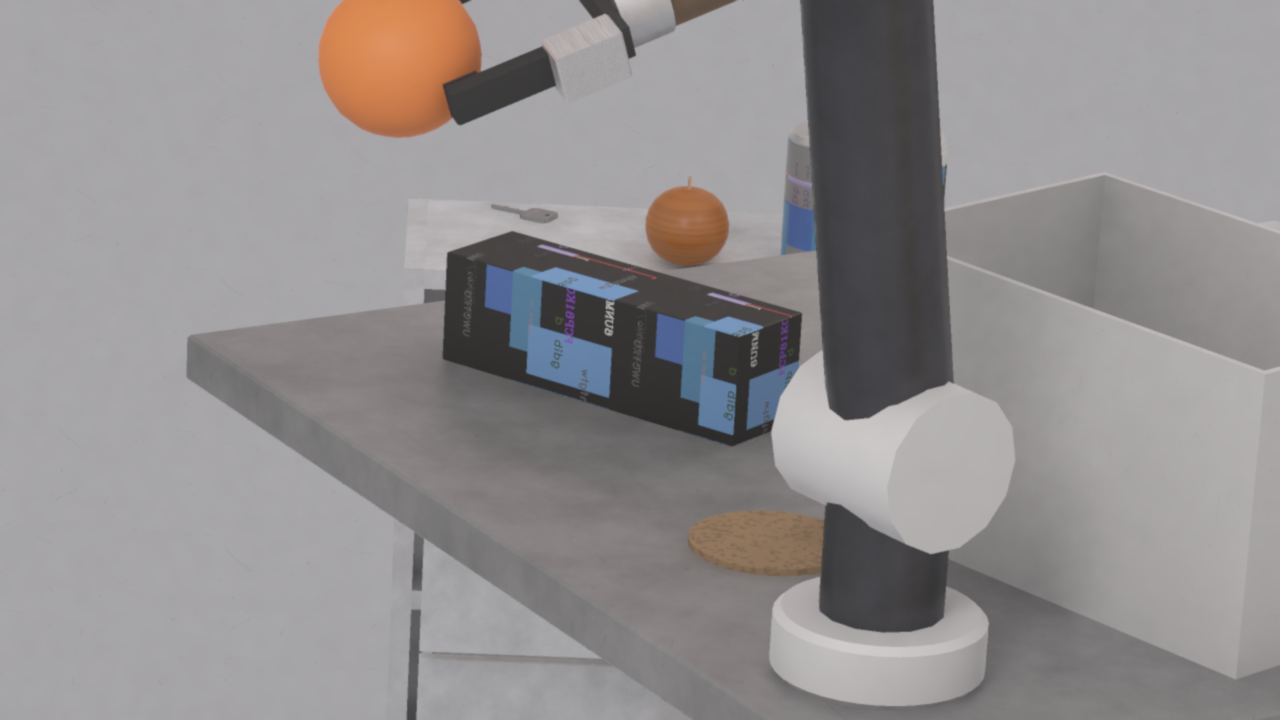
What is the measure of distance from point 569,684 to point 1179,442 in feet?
4.34

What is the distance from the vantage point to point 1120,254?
117.82 inches

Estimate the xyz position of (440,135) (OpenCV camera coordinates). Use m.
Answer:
(-0.261, -0.294, 6.739)

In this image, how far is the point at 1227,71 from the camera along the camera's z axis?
7.25 m

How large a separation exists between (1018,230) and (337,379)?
0.43 metres

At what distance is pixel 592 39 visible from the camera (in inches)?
92.86

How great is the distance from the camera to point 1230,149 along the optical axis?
687.4cm

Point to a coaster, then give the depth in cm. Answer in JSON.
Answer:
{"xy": [760, 542], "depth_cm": 285.8}

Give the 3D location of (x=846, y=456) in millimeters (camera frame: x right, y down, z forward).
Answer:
(105, 49, 2622)

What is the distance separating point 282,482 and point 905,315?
2921 millimetres

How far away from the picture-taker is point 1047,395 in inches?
109.45

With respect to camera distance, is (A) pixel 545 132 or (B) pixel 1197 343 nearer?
(B) pixel 1197 343

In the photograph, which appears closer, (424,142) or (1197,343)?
(1197,343)

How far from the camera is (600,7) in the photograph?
2.38 metres

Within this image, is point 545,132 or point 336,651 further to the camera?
point 545,132

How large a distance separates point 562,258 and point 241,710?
182.6 centimetres

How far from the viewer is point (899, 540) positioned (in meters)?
2.62

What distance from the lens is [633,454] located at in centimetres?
299.6
